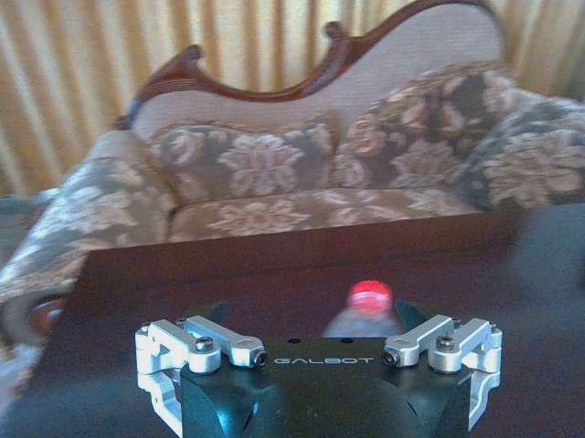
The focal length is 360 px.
Question: I want to know how far the spot at pixel (326, 139) is from the camera. I need it in m.
Answer: It's about 1.45 m away.

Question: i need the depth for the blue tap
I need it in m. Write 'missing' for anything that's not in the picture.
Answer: missing

